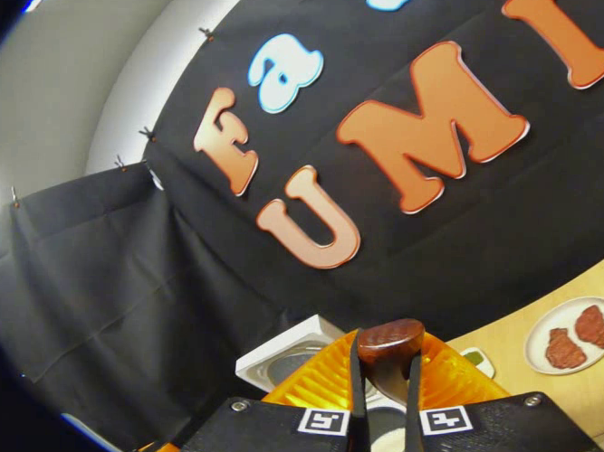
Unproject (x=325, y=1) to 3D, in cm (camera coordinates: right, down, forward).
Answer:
(0.5, -66.9, 54.8)

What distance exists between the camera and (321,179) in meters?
0.767

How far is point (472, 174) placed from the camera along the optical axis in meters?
0.553

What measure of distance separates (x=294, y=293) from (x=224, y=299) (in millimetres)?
267

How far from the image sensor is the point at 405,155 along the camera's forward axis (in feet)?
2.027

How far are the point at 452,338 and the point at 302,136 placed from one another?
2.774 feet

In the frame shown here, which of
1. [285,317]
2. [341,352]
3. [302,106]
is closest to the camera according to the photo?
[341,352]

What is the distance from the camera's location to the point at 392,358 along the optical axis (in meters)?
0.098

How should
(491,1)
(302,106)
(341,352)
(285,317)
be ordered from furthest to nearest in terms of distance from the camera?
(285,317) → (302,106) → (491,1) → (341,352)

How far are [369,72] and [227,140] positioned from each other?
1.714 feet

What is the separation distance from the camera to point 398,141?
61.1 cm

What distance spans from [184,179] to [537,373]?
1.301 meters

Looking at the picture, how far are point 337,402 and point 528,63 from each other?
2.311ft

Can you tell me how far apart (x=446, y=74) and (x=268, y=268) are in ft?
2.940

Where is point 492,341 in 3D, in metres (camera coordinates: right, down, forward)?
(0.433, 0.340, 0.540)

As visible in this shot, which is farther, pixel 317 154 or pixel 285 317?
pixel 285 317

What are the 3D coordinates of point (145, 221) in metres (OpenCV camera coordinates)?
(-0.640, -0.002, 1.041)

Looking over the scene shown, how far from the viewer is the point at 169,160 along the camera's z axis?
1.121 metres

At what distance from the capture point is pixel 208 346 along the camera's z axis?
848 mm

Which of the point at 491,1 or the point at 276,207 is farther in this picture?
the point at 276,207

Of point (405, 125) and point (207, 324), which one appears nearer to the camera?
point (405, 125)

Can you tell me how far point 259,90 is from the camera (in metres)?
0.766

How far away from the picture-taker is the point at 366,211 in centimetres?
73.9
